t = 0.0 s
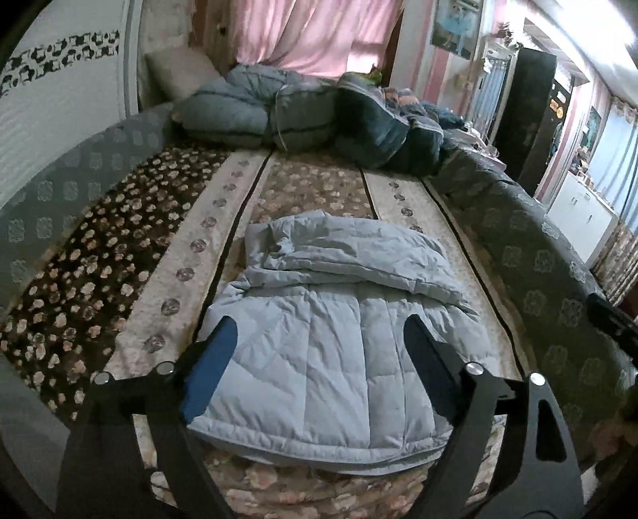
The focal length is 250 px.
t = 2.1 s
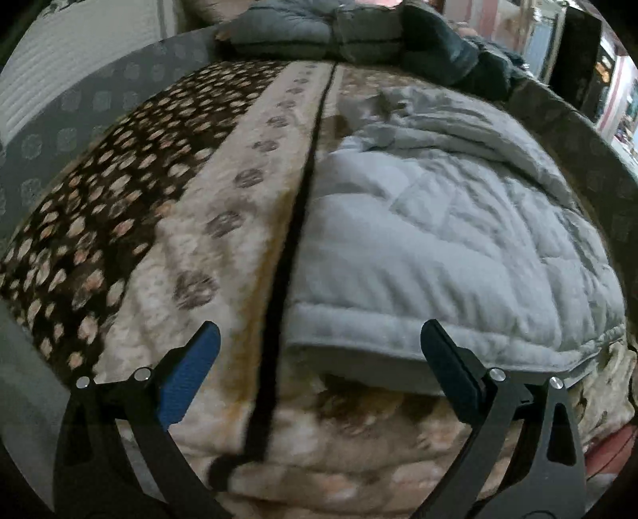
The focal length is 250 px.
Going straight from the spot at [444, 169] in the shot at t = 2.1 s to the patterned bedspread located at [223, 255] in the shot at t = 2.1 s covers 29.5 centimeters.
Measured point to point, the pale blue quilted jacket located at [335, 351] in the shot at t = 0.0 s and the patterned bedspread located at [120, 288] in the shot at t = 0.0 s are 51.5 centimeters apart.
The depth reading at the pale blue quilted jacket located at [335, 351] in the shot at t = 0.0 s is 37.3 centimeters.
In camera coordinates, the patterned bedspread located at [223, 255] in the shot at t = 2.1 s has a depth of 24.2 centimeters.
